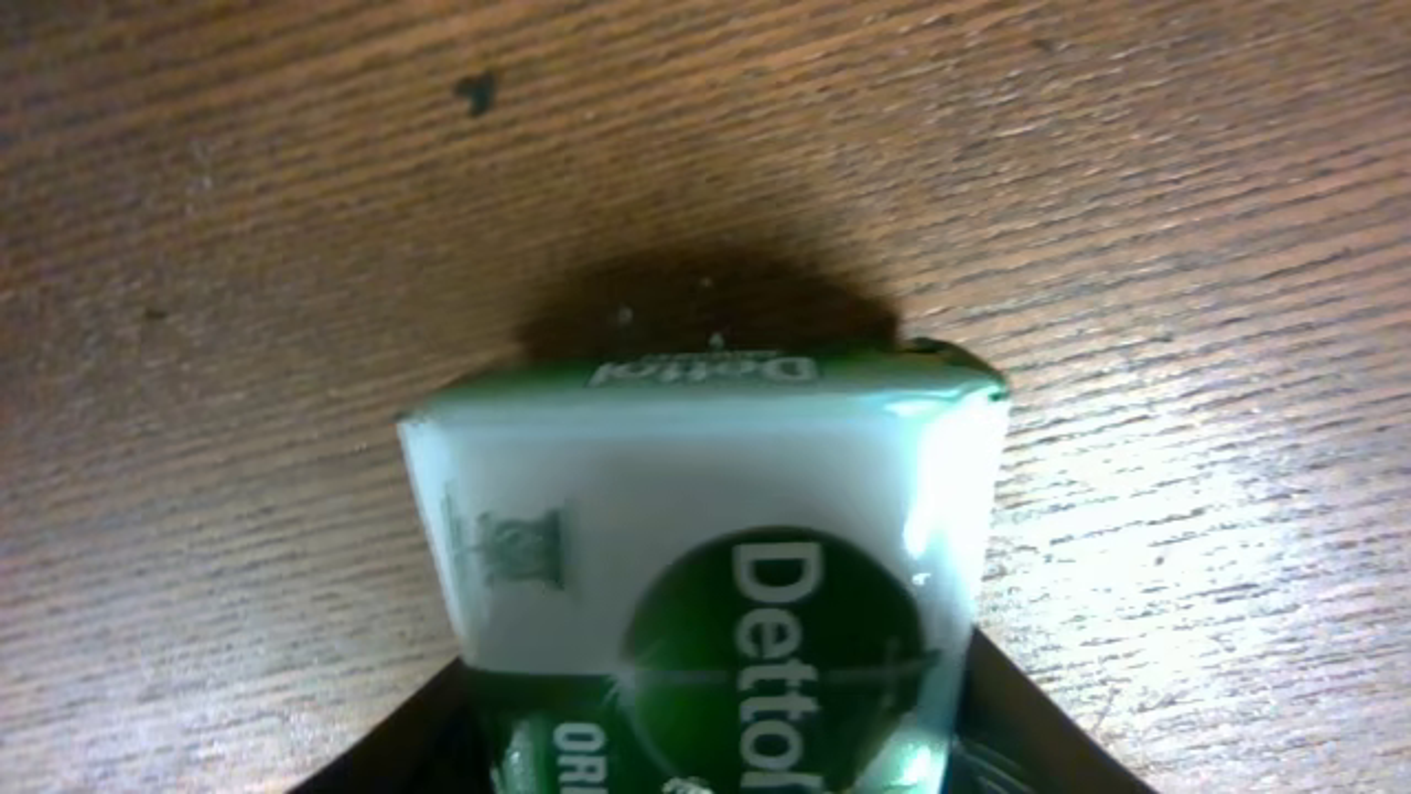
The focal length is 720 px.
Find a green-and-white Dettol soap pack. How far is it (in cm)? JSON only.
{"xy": [708, 510], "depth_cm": 6.2}
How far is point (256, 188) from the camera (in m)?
0.083
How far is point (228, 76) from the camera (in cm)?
8.0
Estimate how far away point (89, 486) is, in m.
0.094
